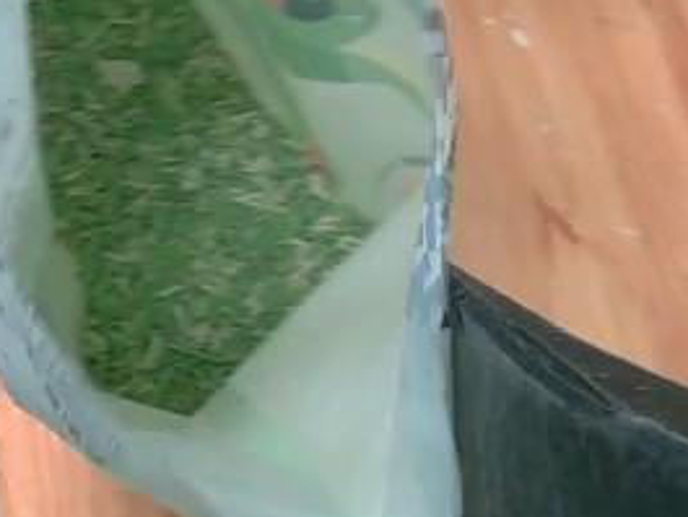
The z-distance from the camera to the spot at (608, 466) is 94 millimeters.
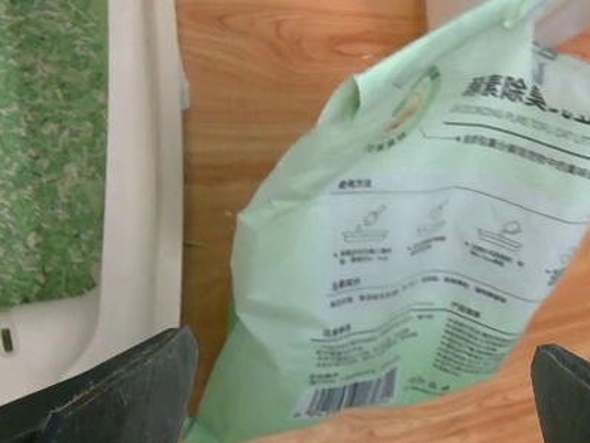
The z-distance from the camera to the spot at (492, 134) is 292 millimeters.
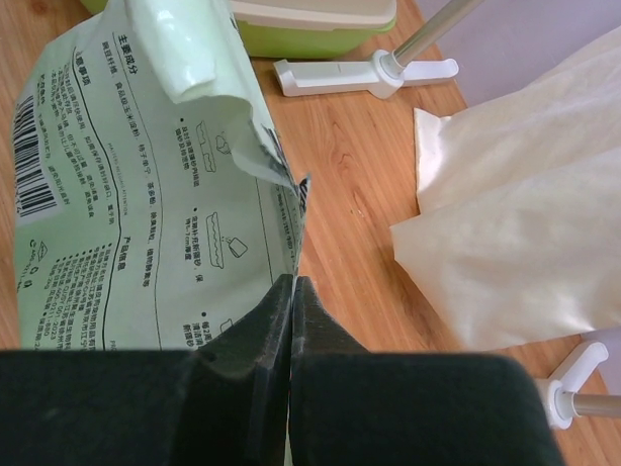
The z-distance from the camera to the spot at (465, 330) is 358 millimeters.
